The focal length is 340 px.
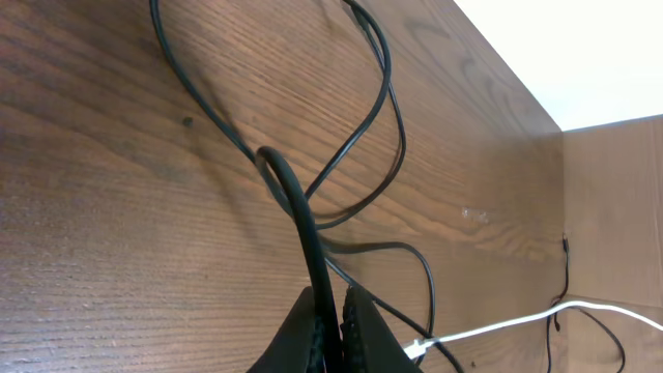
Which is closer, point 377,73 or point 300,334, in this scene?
point 300,334

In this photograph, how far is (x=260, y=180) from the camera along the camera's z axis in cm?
24.6

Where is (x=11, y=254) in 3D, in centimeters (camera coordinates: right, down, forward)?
(-14.8, 3.1, 15.3)

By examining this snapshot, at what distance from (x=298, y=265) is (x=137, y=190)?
12.7 cm

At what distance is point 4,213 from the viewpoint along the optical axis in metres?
0.15

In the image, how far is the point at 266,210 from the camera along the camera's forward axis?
24.8 cm

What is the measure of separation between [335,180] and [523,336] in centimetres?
51.6

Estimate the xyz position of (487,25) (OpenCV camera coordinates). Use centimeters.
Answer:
(24.6, -26.1, 53.8)

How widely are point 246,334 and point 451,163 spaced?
335 mm

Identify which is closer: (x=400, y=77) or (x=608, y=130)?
(x=400, y=77)

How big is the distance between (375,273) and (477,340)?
0.24 metres

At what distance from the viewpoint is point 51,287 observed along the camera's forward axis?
0.16 metres

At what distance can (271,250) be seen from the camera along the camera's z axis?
24.8cm

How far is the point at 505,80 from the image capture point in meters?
0.61

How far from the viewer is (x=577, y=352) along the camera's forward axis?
2.489 ft

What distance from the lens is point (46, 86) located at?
16.5cm

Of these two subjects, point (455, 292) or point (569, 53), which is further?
point (569, 53)
